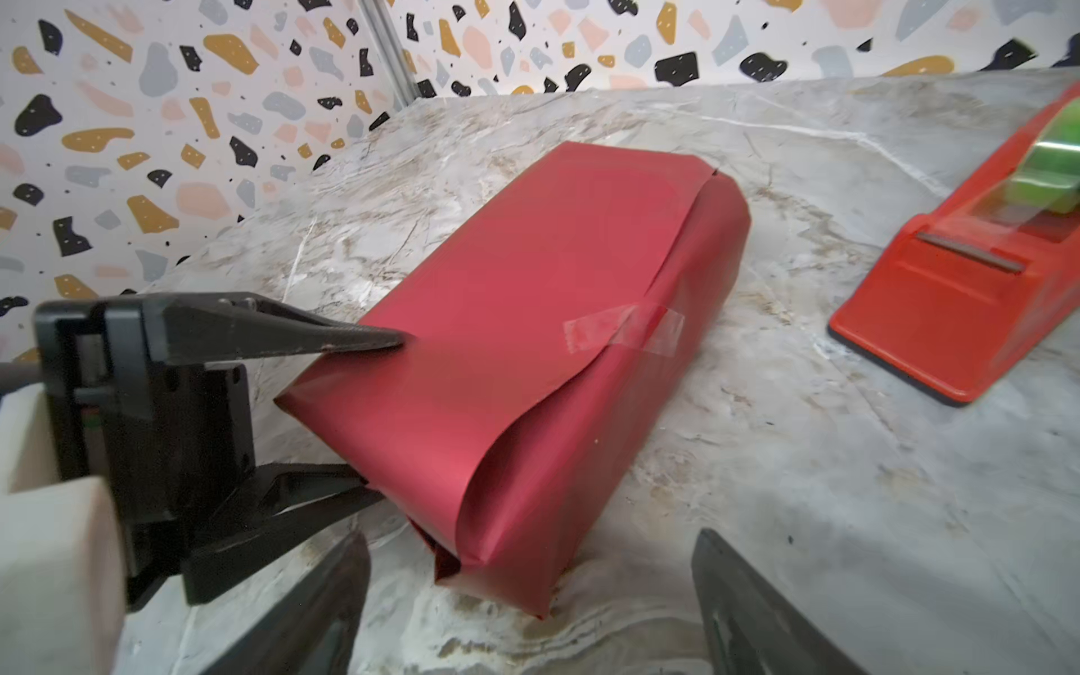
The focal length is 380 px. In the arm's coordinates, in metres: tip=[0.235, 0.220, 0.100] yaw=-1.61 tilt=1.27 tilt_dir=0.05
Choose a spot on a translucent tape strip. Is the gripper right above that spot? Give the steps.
Translucent tape strip: at (625, 333)
Going straight down, the gripper lands at: (584, 622)
Gap right in the picture: about 0.036 m
Gap up in the picture: about 0.072 m
Picture right, in the arm's axes = (cos(yaw), sin(yaw)) = (cos(-1.61), sin(-1.61)) = (-0.039, -0.999)
Picture up, in the arm's axes = (-sin(yaw), cos(yaw)) = (0.999, -0.039)
Move = gap right * picture right + gap up * picture up = 0.036 * (-0.039, -0.999) + 0.072 * (0.999, -0.039) = (0.071, -0.039) m
Target = tip + move = (0.235, 0.220) + (0.071, -0.039) = (0.306, 0.181) m
Distance to move = sqrt(0.071^2 + (-0.039)^2) = 0.081 m
Lined up (within 0.02 m)? 0.081 >= 0.02, so no
